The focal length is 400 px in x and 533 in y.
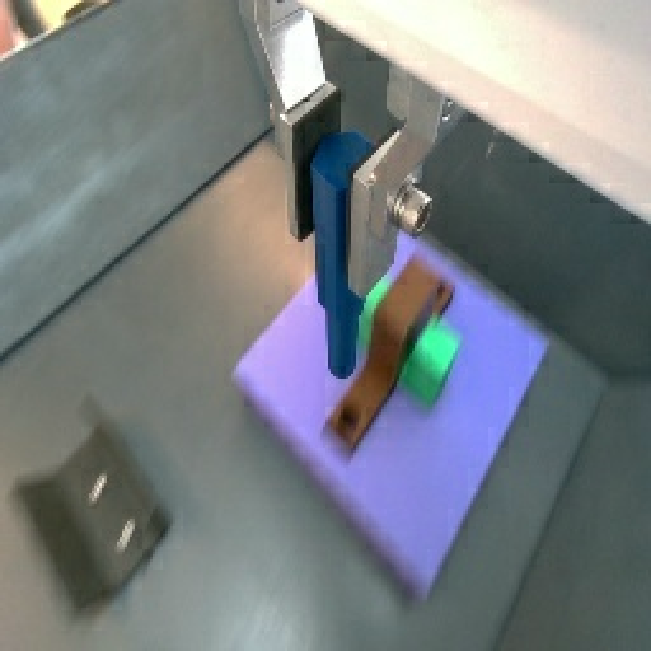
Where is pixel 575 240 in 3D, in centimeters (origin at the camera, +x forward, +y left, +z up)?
(42.3, -27.7, 6.9)

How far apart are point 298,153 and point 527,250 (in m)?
0.415

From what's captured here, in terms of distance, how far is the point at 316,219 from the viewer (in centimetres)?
14.0

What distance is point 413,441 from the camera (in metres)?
0.366

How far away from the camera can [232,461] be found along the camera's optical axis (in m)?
0.415

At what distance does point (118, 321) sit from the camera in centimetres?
48.9

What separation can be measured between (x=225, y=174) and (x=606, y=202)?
19.00 inches

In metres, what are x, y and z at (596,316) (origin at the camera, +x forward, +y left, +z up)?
(0.434, -0.307, 0.007)

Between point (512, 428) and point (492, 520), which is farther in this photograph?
point (512, 428)

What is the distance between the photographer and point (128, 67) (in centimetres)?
53.1

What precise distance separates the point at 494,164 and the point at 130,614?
1.674 feet

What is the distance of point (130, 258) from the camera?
53.1 cm

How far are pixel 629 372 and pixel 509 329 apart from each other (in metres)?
0.144

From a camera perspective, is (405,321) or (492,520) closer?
(405,321)

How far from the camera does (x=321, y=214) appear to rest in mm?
136

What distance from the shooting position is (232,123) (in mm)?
607

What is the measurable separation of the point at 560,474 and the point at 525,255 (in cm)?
18.6

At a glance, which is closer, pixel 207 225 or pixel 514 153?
pixel 514 153

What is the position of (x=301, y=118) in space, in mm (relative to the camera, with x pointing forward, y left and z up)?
(125, 5, 49)

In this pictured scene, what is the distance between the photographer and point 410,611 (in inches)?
14.02

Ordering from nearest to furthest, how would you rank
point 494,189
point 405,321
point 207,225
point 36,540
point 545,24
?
point 545,24 < point 405,321 < point 36,540 < point 494,189 < point 207,225

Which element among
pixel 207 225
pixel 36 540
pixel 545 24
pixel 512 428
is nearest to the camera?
pixel 545 24

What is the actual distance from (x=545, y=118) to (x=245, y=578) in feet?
1.255
